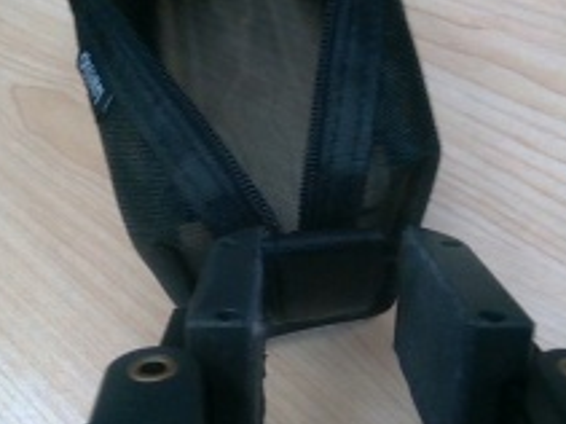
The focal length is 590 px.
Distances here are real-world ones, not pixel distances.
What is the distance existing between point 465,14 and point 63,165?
0.556 ft

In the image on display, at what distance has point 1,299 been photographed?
185mm

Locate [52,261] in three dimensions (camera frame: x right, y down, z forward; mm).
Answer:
(-77, 17, 192)

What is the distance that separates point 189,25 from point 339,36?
6.09 inches

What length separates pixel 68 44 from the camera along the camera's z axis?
26.6cm

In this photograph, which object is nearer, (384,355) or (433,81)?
(384,355)

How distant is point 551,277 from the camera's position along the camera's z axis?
165 millimetres

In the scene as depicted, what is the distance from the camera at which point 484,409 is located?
75mm

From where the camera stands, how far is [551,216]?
17.8 centimetres

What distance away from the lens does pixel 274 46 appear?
0.798ft

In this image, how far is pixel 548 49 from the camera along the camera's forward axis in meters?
0.223

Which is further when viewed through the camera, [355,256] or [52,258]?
[52,258]

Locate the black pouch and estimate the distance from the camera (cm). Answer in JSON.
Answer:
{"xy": [245, 103], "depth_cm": 22.4}

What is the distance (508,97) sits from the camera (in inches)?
8.27

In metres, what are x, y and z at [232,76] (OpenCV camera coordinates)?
(-0.020, -0.053, 0.234)

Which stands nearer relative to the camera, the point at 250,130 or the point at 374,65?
the point at 374,65

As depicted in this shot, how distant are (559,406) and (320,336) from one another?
103 mm

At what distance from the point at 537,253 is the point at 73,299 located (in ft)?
0.465
